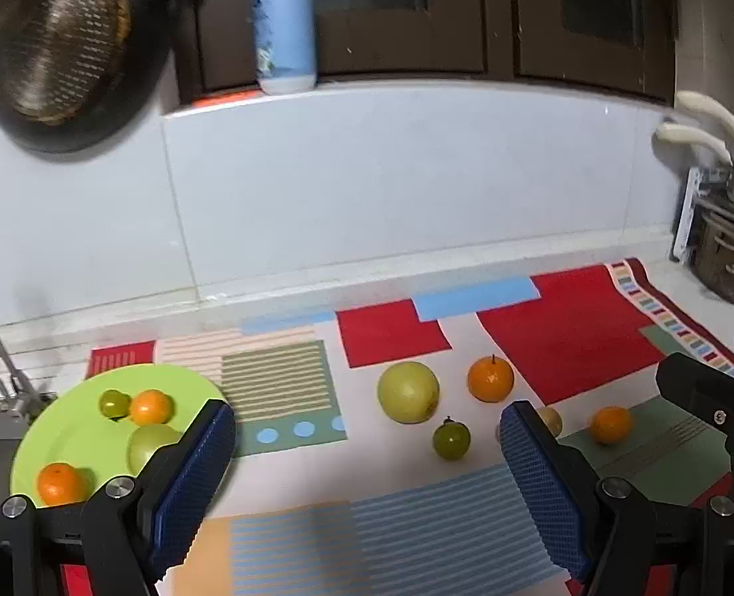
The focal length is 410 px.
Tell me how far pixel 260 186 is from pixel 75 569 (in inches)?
14.97

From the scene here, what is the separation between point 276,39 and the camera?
12.87 inches

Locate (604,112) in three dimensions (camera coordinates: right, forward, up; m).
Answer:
(0.308, 0.426, 0.241)

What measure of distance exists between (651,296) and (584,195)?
166 mm

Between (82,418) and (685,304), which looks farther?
(685,304)

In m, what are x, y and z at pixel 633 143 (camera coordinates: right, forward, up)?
(0.376, 0.458, 0.219)

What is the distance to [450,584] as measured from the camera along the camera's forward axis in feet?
0.655

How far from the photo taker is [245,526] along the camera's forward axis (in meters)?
0.241

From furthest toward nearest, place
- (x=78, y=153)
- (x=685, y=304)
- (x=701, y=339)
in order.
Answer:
1. (x=685, y=304)
2. (x=701, y=339)
3. (x=78, y=153)

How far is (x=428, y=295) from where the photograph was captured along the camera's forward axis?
0.467 m

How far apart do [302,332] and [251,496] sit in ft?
0.646

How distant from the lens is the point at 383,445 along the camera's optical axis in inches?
11.97

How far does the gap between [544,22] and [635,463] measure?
52.3 centimetres

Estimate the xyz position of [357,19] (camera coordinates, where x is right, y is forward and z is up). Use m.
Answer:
(-0.011, 0.384, 0.314)

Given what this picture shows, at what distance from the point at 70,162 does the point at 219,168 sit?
0.166m

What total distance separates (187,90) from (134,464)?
37.4 cm

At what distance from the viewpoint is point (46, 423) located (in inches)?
11.43

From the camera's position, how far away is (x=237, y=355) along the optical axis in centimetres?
40.5

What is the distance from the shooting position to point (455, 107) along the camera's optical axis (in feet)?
1.283

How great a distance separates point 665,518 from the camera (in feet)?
0.199

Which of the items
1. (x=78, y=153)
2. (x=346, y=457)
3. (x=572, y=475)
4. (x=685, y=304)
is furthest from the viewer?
(x=685, y=304)

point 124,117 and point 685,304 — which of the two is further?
point 685,304

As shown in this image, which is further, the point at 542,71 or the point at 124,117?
the point at 542,71
